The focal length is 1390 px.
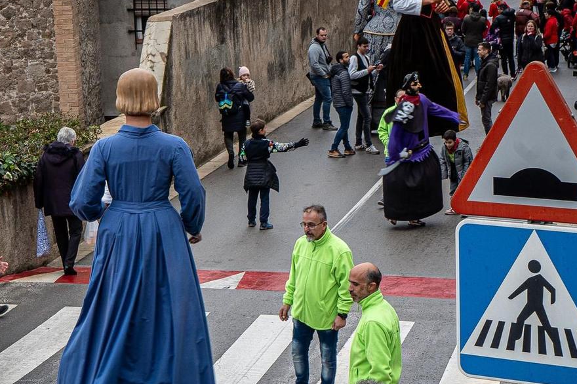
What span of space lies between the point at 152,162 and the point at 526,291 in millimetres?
4068

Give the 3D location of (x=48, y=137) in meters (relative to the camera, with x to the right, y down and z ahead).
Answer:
(-2.82, -0.63, 16.28)

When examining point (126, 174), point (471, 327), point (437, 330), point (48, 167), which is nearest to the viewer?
point (471, 327)

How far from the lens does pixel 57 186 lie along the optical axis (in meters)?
15.0

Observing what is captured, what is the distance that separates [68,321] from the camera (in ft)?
43.3

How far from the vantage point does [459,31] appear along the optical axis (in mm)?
27285

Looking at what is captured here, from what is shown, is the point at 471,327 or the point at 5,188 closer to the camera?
the point at 471,327

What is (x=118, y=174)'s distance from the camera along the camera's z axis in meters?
8.75

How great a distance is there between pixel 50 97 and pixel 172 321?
51.0 ft

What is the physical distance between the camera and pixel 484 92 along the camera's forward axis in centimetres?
2387

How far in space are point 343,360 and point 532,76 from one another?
22.9ft

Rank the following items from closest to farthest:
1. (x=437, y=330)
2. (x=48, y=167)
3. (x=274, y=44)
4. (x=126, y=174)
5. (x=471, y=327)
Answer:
(x=471, y=327)
(x=126, y=174)
(x=437, y=330)
(x=48, y=167)
(x=274, y=44)

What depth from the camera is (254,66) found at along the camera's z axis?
2561 cm

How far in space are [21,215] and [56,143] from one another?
1.06 metres

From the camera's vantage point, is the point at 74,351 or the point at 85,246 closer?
the point at 74,351

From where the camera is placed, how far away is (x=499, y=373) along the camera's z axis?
5125 mm

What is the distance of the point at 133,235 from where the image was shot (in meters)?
8.76

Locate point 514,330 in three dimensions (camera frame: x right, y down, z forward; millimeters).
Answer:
(824, 507, 5114)

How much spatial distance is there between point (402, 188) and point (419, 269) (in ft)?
6.66

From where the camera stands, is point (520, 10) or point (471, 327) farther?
point (520, 10)

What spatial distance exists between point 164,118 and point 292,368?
9.29 m

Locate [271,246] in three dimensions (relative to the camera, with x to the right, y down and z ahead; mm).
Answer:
(-207, 641, 16508)

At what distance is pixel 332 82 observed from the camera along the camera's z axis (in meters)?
23.4
